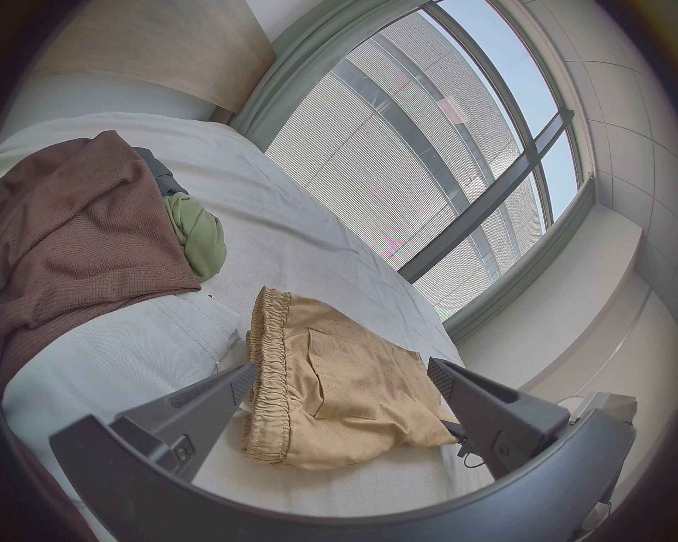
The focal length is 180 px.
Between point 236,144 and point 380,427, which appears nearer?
point 380,427

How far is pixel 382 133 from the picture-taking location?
93.9 centimetres

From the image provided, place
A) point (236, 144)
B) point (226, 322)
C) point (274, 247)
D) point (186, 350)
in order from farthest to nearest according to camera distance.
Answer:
point (236, 144) → point (274, 247) → point (226, 322) → point (186, 350)

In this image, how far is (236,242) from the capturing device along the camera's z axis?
0.282 meters

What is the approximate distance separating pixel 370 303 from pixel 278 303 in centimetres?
37.0

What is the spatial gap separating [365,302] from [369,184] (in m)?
0.897

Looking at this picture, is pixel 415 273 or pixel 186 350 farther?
pixel 415 273

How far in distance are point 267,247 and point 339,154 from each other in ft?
3.098

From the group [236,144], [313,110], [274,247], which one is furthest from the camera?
[313,110]

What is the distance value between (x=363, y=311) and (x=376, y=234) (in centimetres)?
94.8

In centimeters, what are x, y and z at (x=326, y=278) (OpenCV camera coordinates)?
(-3.0, 1.5, 42.6)

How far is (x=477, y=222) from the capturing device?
3.798 feet

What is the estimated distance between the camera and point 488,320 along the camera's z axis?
1553mm

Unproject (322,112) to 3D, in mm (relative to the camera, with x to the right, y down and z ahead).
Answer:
(-94, -925, 848)

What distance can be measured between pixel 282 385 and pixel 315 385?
0.140 ft

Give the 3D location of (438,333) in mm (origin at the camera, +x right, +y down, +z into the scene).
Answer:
(567, 353, 938)

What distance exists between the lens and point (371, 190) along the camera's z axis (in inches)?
44.35

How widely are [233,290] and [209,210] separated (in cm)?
16.6

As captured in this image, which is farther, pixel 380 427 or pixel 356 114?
pixel 356 114

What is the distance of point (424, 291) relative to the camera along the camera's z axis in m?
1.501

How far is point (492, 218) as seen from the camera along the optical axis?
118.1 centimetres

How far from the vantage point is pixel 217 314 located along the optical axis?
0.545 ft

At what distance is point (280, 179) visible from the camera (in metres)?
0.736
